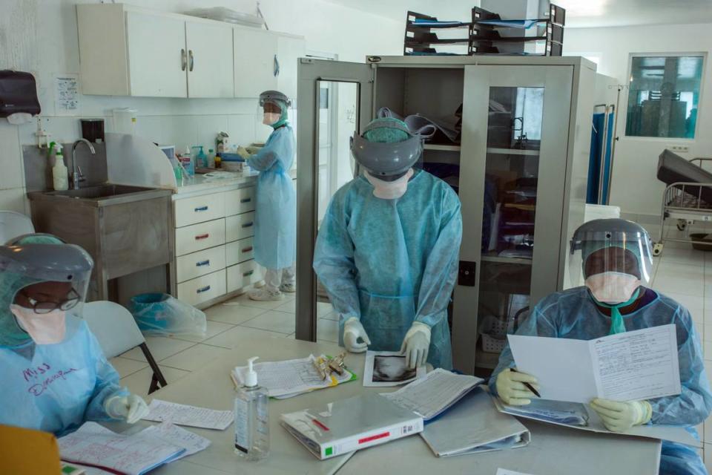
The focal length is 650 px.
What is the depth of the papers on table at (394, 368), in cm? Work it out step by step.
Edge pixels: (364, 368), (426, 370)
Physical size ≈ 18.8 cm
Size in the image = √((426 - 364)² + (370 - 368)²) = 62 px
Depth = focal length × physical size / size in the image = 650 × 18.8 / 62 = 197.1 cm
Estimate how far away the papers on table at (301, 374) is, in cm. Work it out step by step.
Edge pixels: (235, 386), (350, 370)
Physical size ≈ 33.6 cm
Size in the image = √((350 - 235)² + (386 - 370)²) = 116 px
Depth = focal length × physical size / size in the image = 650 × 33.6 / 116 = 188.3 cm
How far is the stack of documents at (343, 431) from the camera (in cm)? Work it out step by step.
Edge pixels: (297, 441), (412, 411)
Physical size ≈ 28.6 cm
Size in the image = √((412 - 297)² + (441 - 411)²) = 119 px
Depth = focal length × physical size / size in the image = 650 × 28.6 / 119 = 156.2 cm
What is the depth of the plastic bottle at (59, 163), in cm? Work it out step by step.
Edge pixels: (57, 142), (60, 191)
Physical size ≈ 28.9 cm
Size in the image = √((60 - 57)² + (191 - 142)²) = 49 px
Depth = focal length × physical size / size in the image = 650 × 28.9 / 49 = 383.4 cm
